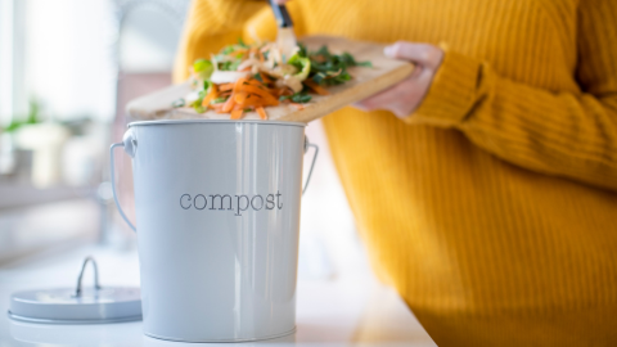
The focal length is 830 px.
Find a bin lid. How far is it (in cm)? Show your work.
Position in the image: (77, 303)
Edge pixels: (9, 306), (140, 301)
Size in the image = sqrt((140 - 9)^2 + (306 - 301)^2) = 131 px
Physical size ≈ 15.4 cm
Distance = focal length * physical size / size in the image = 830 * 15.4 / 131 = 97.6 cm
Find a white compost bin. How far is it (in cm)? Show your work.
Position in the image: (216, 225)
Edge pixels: (214, 122), (221, 341)
Size in the image = sqrt((221 - 214)^2 + (341 - 122)^2) = 219 px
Physical size ≈ 23.0 cm
Distance = focal length * physical size / size in the image = 830 * 23.0 / 219 = 87.2 cm
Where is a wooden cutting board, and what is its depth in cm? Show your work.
Position in the image: (314, 108)
Edge pixels: (131, 116), (411, 67)
Size in the image = sqrt((411 - 131)^2 + (116 - 67)^2) = 284 px
Physical size ≈ 37.3 cm
Distance = focal length * physical size / size in the image = 830 * 37.3 / 284 = 109.0 cm
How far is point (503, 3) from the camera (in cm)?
131.9
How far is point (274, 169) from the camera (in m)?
0.877
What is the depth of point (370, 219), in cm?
145.4
